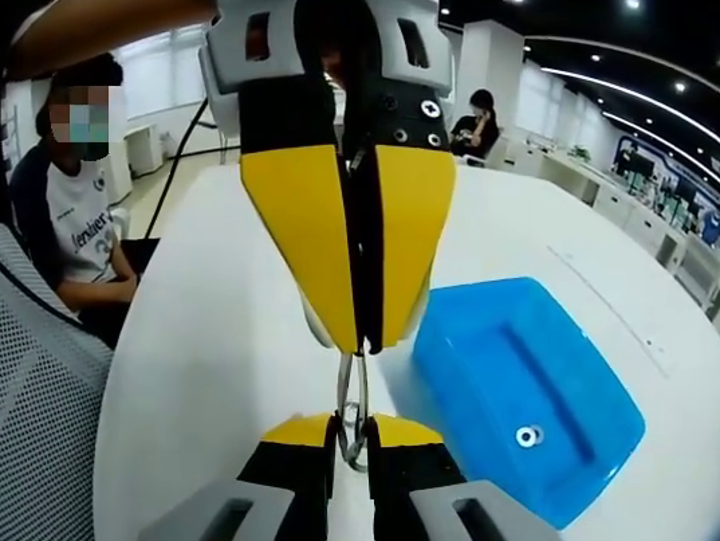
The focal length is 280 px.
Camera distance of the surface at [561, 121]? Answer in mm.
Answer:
Maybe 3854 mm.
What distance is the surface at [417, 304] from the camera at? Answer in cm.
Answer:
About 6.6 cm from the camera.
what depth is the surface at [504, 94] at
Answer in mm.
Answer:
It's 3331 mm away.
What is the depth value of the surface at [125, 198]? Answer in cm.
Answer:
Looks like 242.3 cm.
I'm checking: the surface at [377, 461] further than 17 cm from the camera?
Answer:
nope
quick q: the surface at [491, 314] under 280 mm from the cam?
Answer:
yep
